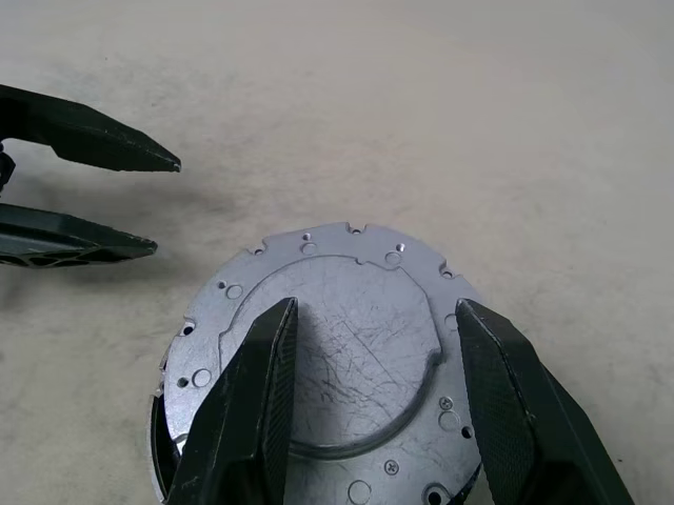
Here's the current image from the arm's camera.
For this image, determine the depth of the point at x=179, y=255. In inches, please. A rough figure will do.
6

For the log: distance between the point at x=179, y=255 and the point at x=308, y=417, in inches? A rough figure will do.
3

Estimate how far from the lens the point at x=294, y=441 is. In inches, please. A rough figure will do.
4

